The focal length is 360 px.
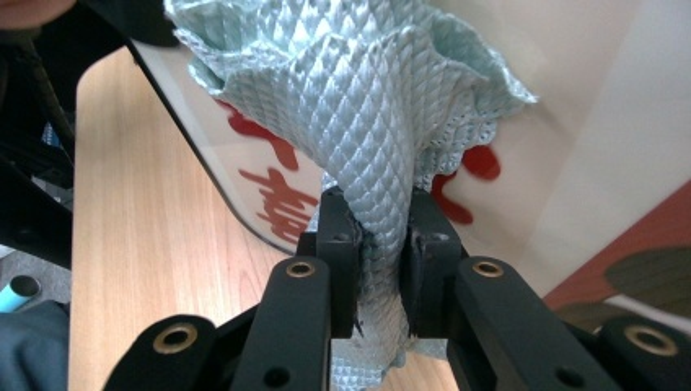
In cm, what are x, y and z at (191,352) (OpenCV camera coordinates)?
(-2.3, 2.4, 5.3)

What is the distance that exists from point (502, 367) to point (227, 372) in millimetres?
44

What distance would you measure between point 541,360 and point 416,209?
4.4cm

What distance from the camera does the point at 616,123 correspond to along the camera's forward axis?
0.07 meters

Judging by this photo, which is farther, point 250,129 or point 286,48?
point 250,129

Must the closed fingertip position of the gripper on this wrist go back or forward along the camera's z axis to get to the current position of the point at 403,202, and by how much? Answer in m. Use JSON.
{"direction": "back", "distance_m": 0.032}

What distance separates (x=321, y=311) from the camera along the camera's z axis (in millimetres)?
58

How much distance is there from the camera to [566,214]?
0.282 ft

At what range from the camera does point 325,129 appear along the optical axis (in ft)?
0.23

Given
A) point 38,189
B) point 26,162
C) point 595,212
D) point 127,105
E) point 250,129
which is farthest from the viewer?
point 26,162

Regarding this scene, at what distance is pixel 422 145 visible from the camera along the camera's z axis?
0.08 meters

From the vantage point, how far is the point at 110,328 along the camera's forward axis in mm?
217

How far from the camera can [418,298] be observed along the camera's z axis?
0.251ft

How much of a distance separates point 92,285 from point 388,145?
0.823 feet

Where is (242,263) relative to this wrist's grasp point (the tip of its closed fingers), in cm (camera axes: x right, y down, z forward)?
(-6.9, 3.3, 9.6)

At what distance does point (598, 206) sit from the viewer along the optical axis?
0.258ft

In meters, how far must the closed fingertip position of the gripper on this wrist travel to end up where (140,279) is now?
0.18

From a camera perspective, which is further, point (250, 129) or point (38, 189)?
point (38, 189)

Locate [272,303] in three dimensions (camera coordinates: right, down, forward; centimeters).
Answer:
(-1.2, 1.8, 6.0)

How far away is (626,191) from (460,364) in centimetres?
4.9

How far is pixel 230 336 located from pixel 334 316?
0.02m

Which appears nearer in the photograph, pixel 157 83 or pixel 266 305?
pixel 266 305

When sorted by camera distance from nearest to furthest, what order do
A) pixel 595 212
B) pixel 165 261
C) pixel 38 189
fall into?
1. pixel 595 212
2. pixel 165 261
3. pixel 38 189

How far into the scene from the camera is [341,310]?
0.08 m

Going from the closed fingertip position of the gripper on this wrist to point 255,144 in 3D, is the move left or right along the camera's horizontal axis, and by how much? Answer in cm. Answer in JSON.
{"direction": "left", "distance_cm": 4.1}

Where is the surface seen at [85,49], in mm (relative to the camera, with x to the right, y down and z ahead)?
(-755, -424, 1024)

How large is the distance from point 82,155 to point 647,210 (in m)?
0.35
